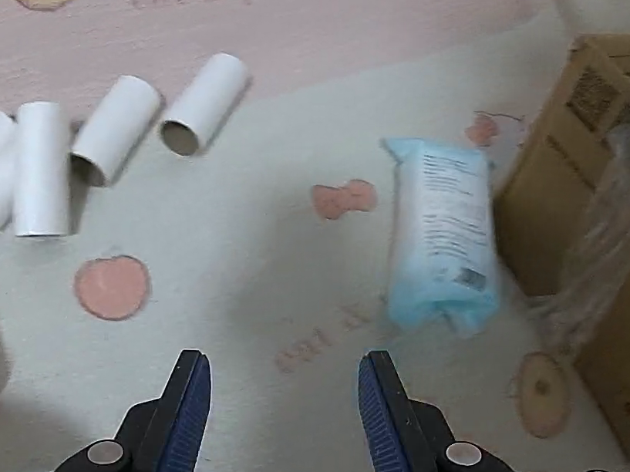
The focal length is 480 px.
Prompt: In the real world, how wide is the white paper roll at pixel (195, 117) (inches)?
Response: 1.7

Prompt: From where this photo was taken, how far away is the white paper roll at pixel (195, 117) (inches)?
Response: 14.4

